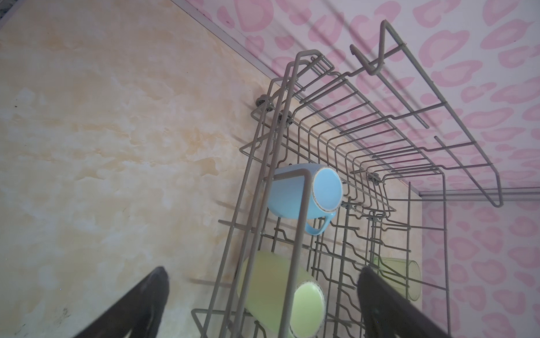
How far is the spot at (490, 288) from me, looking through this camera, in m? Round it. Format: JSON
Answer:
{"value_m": 0.64}
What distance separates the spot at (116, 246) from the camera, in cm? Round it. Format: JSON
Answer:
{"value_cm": 23}
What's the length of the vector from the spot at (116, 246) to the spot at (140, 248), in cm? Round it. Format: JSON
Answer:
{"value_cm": 3}
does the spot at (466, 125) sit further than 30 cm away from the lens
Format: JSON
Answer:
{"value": true}
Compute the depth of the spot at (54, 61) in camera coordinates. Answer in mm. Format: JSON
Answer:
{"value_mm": 220}
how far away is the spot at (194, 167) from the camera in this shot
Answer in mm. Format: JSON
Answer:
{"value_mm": 303}
